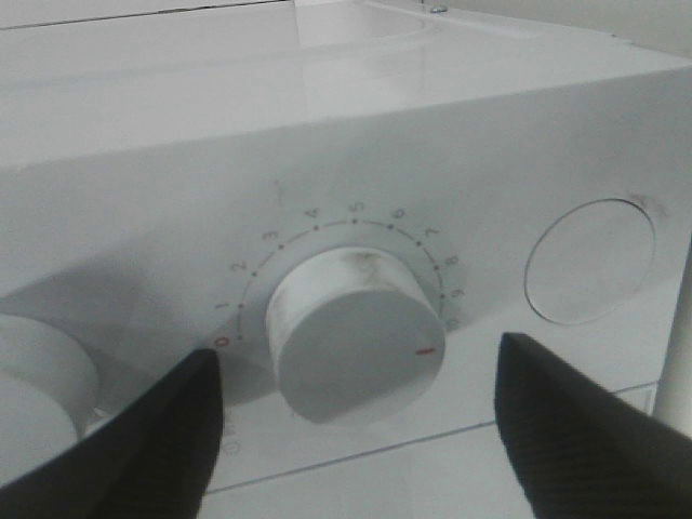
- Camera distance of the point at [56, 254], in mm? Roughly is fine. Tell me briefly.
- About 101 millimeters.
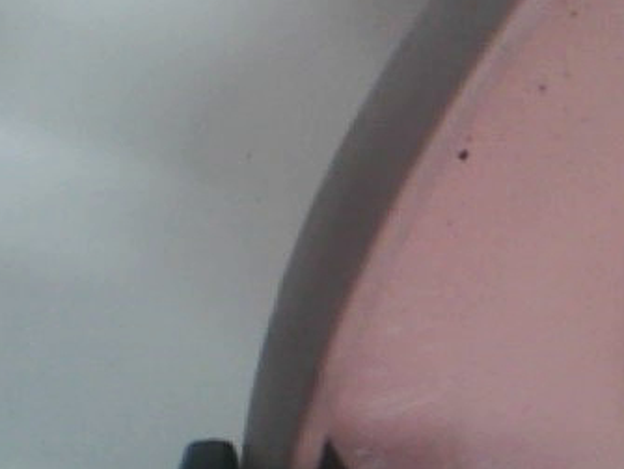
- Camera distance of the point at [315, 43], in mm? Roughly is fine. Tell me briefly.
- About 186 millimeters.
